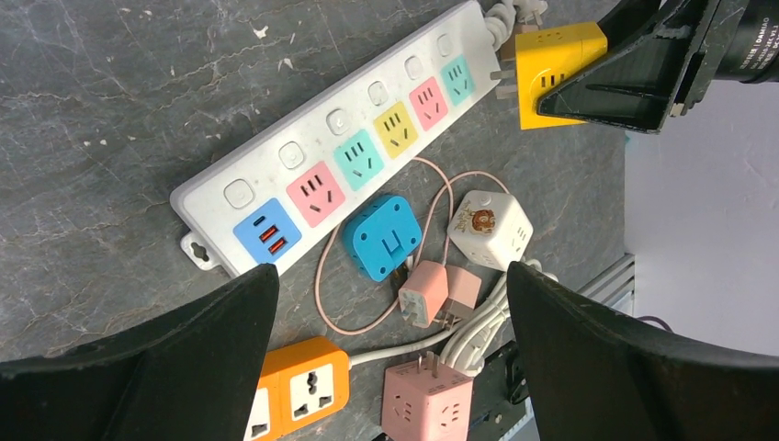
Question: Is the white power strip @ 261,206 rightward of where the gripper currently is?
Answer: No.

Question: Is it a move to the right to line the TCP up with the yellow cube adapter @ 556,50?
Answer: Yes.

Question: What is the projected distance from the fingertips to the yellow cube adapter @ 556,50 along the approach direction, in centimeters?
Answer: 17.9 centimetres.

